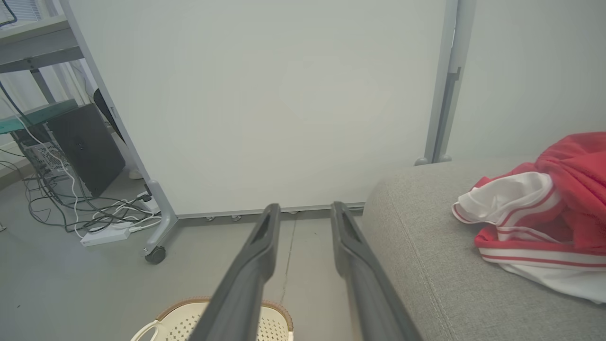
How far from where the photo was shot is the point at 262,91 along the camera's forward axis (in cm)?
66.6

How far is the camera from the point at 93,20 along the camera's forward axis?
0.577 meters

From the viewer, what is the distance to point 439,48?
59.8 centimetres

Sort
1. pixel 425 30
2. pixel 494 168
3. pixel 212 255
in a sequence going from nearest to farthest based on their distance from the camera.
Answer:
pixel 494 168
pixel 425 30
pixel 212 255

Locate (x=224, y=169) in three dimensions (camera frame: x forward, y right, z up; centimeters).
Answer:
(80.5, -27.3, 7.1)

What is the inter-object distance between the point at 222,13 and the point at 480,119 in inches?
30.94

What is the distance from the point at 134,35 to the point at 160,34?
0.236ft

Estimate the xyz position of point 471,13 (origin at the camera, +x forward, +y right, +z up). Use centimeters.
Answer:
(55.1, 41.9, 43.9)

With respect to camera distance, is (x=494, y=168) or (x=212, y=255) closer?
(x=494, y=168)

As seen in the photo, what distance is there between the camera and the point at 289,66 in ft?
2.070

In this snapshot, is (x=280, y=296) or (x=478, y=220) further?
(x=280, y=296)

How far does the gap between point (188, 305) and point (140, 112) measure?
1.931 ft

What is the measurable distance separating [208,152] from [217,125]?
10.5 cm

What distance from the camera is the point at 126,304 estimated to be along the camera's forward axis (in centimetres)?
68.4

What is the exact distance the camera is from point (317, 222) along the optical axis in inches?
35.89

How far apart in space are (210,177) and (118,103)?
0.347 meters

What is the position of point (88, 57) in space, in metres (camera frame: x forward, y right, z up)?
(0.619, -0.600, 0.370)

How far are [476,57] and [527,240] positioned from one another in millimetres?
594

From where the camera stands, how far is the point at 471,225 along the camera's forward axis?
308 millimetres

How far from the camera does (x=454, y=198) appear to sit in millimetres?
365

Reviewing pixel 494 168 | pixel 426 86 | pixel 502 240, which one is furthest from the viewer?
pixel 426 86

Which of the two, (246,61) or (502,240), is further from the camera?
(246,61)

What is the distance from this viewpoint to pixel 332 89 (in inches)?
25.93
